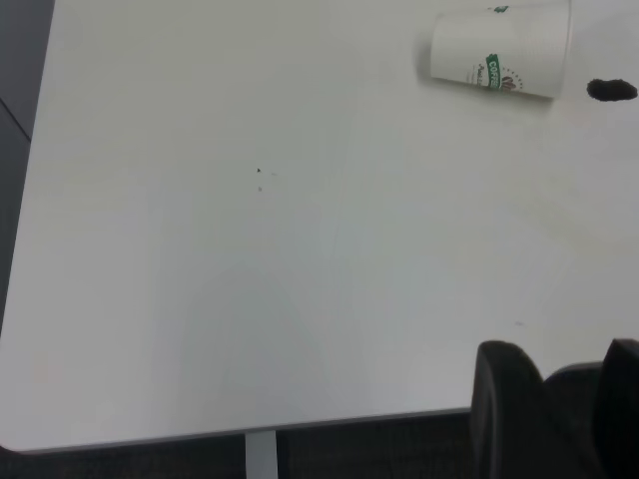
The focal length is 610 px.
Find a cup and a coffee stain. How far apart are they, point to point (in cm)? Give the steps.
Cup: pixel (499, 50), depth ≈ 54.8 cm
Coffee stain: pixel (612, 90), depth ≈ 58.9 cm
Gap in the image plane ≈ 12.1 cm
Depth gap = 58.9 − 54.8 = 4.1 cm
Distance = √(gap in the image plane² + depth gap²) = √(12.1² + 4.1²) = 12.8 cm
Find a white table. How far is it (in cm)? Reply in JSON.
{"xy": [250, 298], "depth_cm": 50.9}
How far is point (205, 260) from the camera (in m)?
0.526
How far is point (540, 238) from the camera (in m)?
0.523
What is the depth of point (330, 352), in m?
0.486
